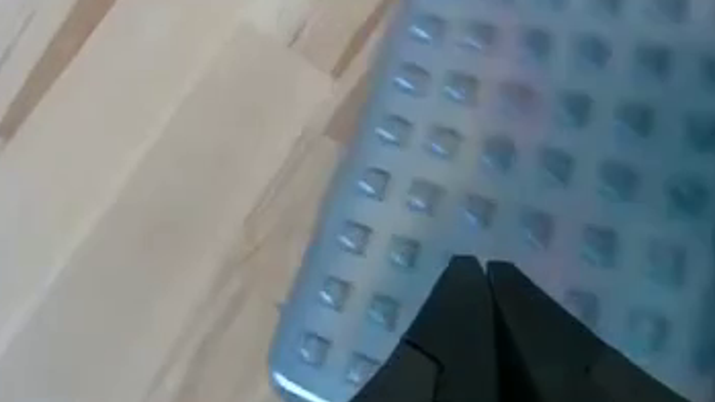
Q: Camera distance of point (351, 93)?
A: Around 27.1 centimeters
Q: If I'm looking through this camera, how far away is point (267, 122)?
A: Around 26.8 centimeters
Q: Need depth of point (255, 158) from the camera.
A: Around 26.6 centimeters
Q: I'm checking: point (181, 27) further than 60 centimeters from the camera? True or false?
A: False
